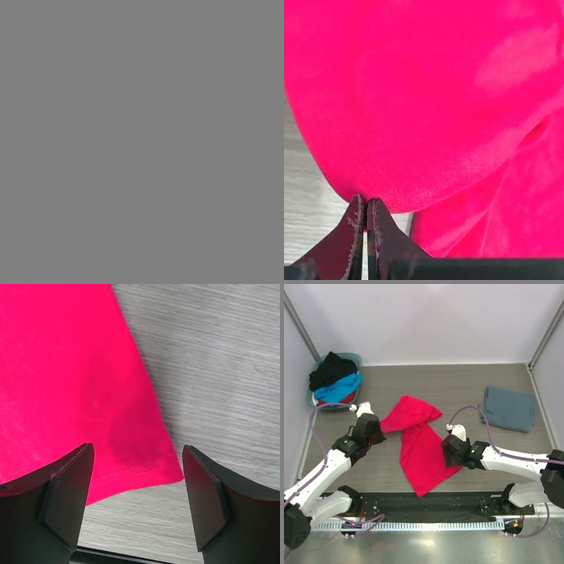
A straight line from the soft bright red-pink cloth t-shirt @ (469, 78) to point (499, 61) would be 26 millimetres long.
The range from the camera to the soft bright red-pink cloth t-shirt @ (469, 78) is 260 millimetres.
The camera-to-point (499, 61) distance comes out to 267 millimetres.
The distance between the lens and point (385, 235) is 101 millimetres.
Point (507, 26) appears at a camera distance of 272 millimetres.
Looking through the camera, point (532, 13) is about 280 millimetres away.
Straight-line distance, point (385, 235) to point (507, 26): 213 millimetres.
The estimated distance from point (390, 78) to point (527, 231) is 171 millimetres.
